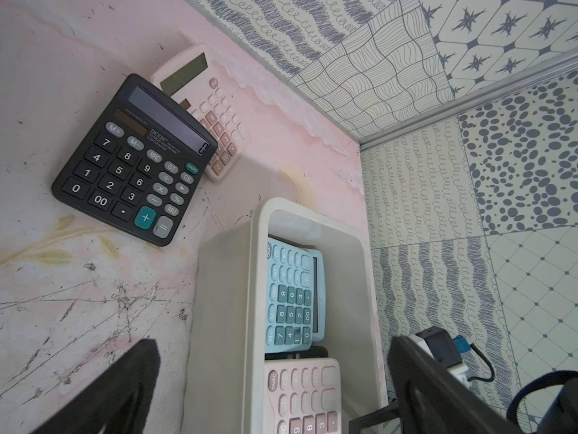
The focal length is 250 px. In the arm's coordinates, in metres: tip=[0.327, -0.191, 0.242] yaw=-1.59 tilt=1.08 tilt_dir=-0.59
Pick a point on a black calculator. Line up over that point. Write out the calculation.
Black calculator: at (129, 176)
Where the gripper would land: (112, 329)
Error right in the image ≈ -0.020 m (measured in the arm's xy plane; from this camera angle, the point appears right of the landing spot)
Error up in the image ≈ 0.141 m
Image right, in the arm's axes = (cos(yaw), sin(yaw)) = (cos(-1.59), sin(-1.59)) = (-0.019, -1.000)
Image up, in the arm's axes = (-sin(yaw), cos(yaw)) = (1.000, -0.019)
Move = error right × image right + error up × image up = -0.020 × (-0.019, -1.000) + 0.141 × (1.000, -0.019) = (0.141, 0.017) m
New position = tip + move = (0.327, -0.191) + (0.141, 0.017) = (0.468, -0.174) m
Distance to move = √(0.141² + 0.017²) = 0.142 m
Lined up already (within 0.02 m)? 0.142 ≥ 0.02, so no
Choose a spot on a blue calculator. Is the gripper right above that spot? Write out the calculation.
Blue calculator: at (294, 265)
Where the gripper would land: (112, 329)
Error right in the image ≈ 0.174 m
Error up in the image ≈ 0.069 m
Image right, in the arm's axes = (cos(yaw), sin(yaw)) = (cos(-1.59), sin(-1.59)) = (-0.019, -1.000)
Image up, in the arm's axes = (-sin(yaw), cos(yaw)) = (1.000, -0.019)
Move = error right × image right + error up × image up = 0.174 × (-0.019, -1.000) + 0.069 × (1.000, -0.019) = (0.066, -0.175) m
New position = tip + move = (0.327, -0.191) + (0.066, -0.175) = (0.393, -0.366) m
Distance to move = √(0.066² + (-0.175)²) = 0.187 m
Lined up (within 0.02 m)? 0.187 ≥ 0.02, so no
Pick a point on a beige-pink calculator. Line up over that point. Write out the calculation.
Beige-pink calculator: at (187, 78)
Where the gripper would land: (112, 329)
Error right in the image ≈ 0.017 m
Error up in the image ≈ 0.283 m
Image right, in the arm's axes = (cos(yaw), sin(yaw)) = (cos(-1.59), sin(-1.59)) = (-0.019, -1.000)
Image up, in the arm's axes = (-sin(yaw), cos(yaw)) = (1.000, -0.019)
Move = error right × image right + error up × image up = 0.017 × (-0.019, -1.000) + 0.283 × (1.000, -0.019) = (0.283, -0.022) m
New position = tip + move = (0.327, -0.191) + (0.283, -0.022) = (0.610, -0.213) m
Distance to move = √(0.283² + (-0.022)²) = 0.284 m
Lined up already (within 0.02 m)? 0.284 ≥ 0.02, so no
